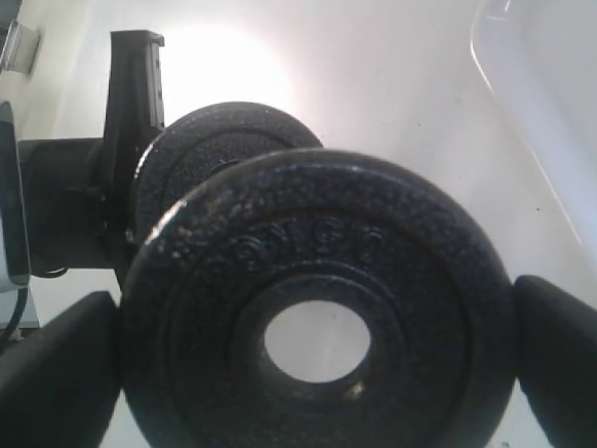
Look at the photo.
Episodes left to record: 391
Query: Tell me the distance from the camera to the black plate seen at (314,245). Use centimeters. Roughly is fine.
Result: 10 centimetres
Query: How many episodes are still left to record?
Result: There are 391 episodes left to record.
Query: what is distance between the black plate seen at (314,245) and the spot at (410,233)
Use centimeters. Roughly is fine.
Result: 2 centimetres
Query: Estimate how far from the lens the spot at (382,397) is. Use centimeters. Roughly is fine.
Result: 10 centimetres
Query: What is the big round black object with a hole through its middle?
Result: A weight plate
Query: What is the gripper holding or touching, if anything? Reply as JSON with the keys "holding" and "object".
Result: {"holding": true, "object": "black weight plate"}
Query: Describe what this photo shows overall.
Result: A black ring-shaped weight plate with raised lettering fills much of the view, with a blurred dark gripper finger on either side of it. Behind it, another round black disc and some dark equipment sit on a pale, whitish surface. Part of a white object with a rounded edge shows at the upper right.
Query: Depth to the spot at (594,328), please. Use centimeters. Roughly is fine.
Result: 8 centimetres
